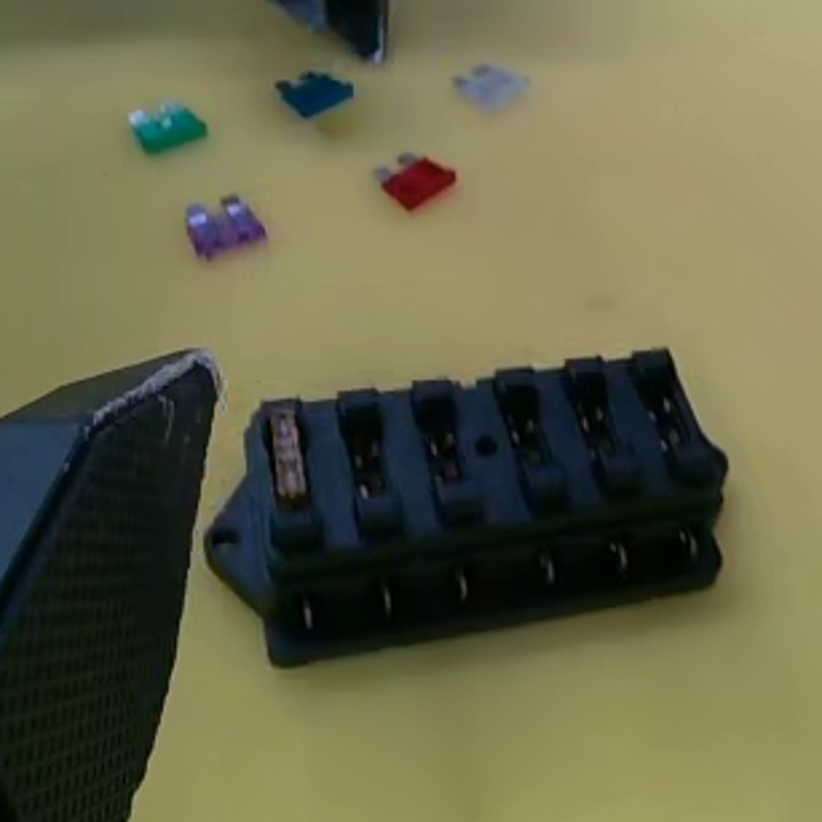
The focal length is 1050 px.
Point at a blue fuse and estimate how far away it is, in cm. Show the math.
Location: (314, 92)
Opposite edges: (282, 95), (352, 95)
Size in the image = 352 - 282 = 70 px
Physical size ≈ 2.1 cm
Depth = focal length * physical size / size in the image = 1050 * 2.1 / 70 = 31.5 cm
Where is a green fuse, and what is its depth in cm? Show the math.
Location: (167, 127)
Opposite edges: (134, 136), (195, 115)
Size in the image = sqrt((195 - 134)^2 + (136 - 115)^2) = 65 px
Physical size ≈ 1.8 cm
Depth = focal length * physical size / size in the image = 1050 * 1.8 / 65 = 29.1 cm
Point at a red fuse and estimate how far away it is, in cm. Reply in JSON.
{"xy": [411, 180], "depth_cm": 30.5}
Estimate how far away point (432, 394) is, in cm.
22.3
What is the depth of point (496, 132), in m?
0.327
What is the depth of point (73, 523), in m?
0.069
